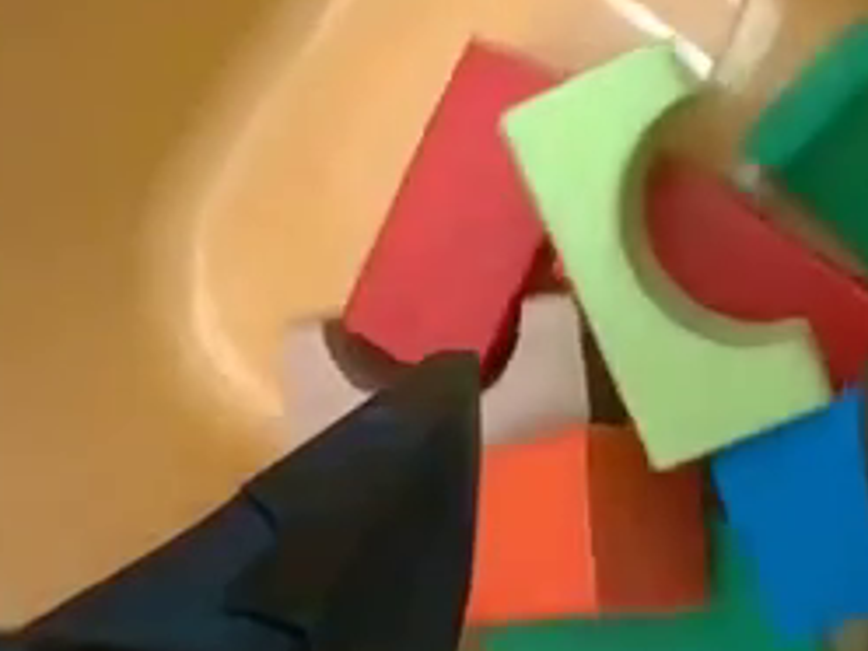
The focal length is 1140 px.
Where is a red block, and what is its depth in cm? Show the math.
Position in the image: (589, 523)
Endpoints: (577, 432), (589, 613)
Apparent size = sqrt((589 - 577)^2 + (613 - 432)^2) = 181 px
Real size ≈ 2.8 cm
Distance = focal length * real size / apparent size = 1140 * 2.8 / 181 = 17.6 cm
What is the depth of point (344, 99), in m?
0.238
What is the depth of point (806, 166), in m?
0.201
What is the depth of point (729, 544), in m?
0.196
